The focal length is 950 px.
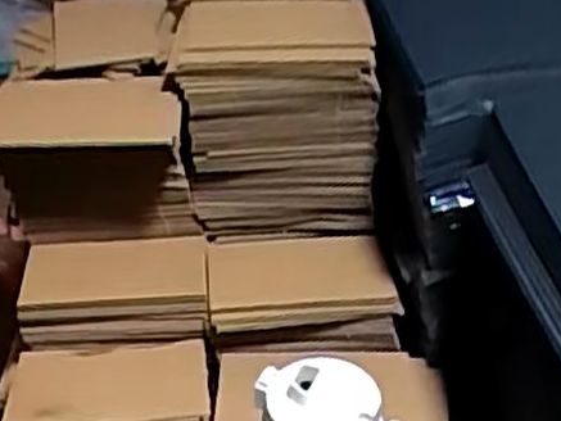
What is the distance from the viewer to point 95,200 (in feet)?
2.580

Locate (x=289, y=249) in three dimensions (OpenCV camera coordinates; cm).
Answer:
(0.7, 3.2, 77.6)

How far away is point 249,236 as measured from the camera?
30.42 inches

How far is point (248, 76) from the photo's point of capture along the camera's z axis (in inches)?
28.14

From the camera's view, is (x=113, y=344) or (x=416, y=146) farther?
(x=113, y=344)

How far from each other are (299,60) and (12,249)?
90.0 cm

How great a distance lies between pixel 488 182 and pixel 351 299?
0.161 m

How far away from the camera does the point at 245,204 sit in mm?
765

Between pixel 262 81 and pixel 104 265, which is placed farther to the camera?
pixel 104 265

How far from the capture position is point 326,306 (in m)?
0.705

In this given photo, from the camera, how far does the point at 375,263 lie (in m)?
0.754

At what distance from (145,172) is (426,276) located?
9.16 inches

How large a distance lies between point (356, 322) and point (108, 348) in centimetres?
19.1

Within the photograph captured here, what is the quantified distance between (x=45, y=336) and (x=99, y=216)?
11.6 centimetres

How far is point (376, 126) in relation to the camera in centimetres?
72.0

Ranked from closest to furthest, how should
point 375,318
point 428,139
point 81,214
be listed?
point 428,139 < point 375,318 < point 81,214

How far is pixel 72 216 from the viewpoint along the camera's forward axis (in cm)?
80.0

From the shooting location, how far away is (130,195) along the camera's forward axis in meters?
0.767

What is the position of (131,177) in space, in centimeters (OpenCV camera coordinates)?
(-11.8, -2.6, 75.3)

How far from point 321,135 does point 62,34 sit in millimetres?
344

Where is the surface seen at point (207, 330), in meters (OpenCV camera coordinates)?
(-0.055, 0.090, 0.711)

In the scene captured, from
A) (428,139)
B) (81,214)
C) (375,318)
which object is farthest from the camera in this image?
(81,214)

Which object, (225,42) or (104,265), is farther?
(104,265)
